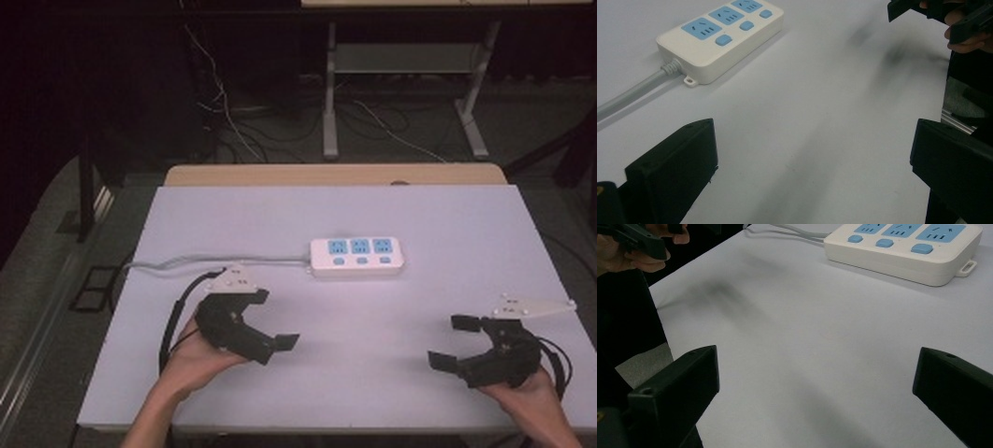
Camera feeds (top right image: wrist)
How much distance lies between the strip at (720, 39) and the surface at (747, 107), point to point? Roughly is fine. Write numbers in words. Eight centimetres
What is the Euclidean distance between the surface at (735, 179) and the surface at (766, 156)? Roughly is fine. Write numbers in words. Three centimetres
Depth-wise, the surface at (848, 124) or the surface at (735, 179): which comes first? The surface at (735, 179)
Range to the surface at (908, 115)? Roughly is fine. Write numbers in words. Twenty-seven centimetres
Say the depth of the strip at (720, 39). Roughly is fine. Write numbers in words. Twenty-three centimetres
